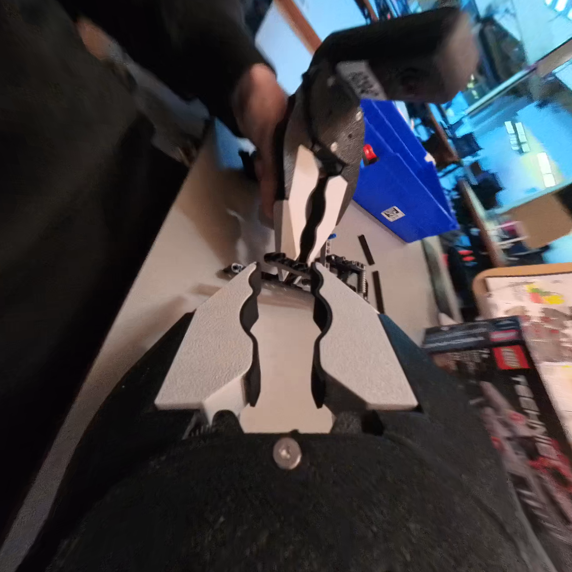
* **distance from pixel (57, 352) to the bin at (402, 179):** 0.47 m
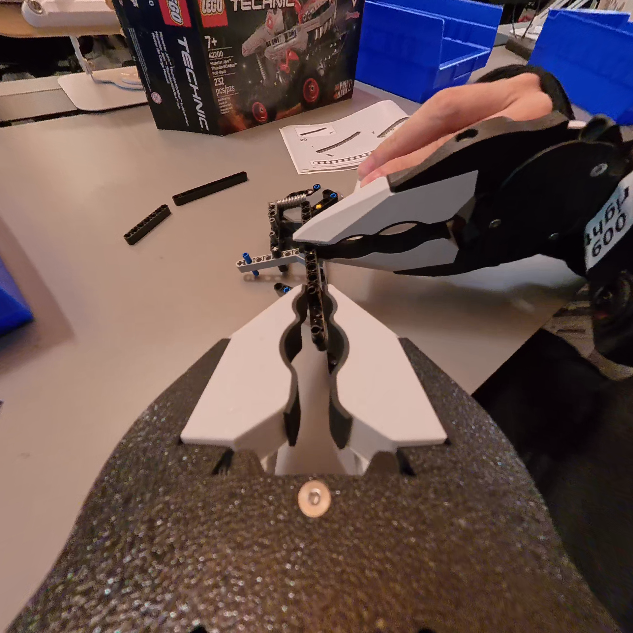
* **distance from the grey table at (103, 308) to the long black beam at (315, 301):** 0.17 m
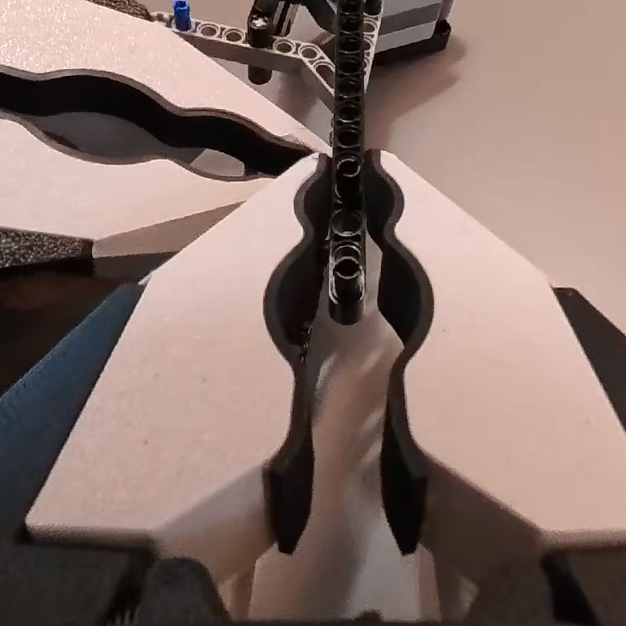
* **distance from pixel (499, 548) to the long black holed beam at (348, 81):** 0.12 m
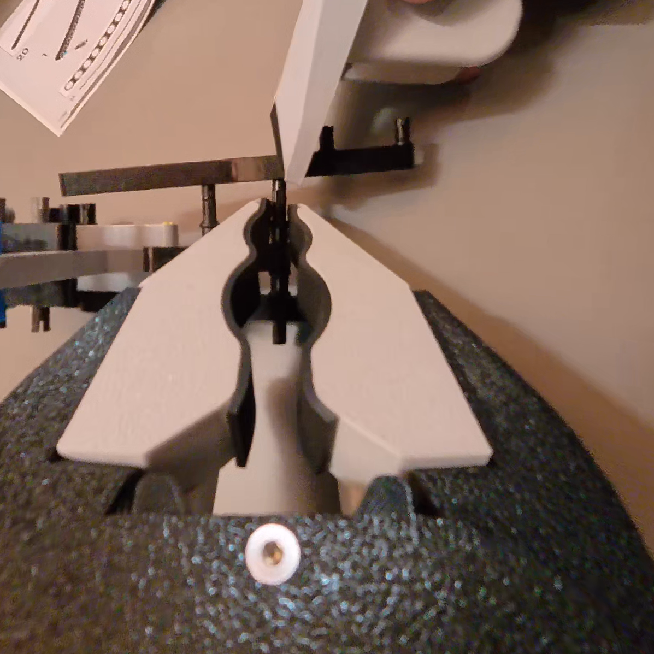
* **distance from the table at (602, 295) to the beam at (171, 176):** 0.13 m
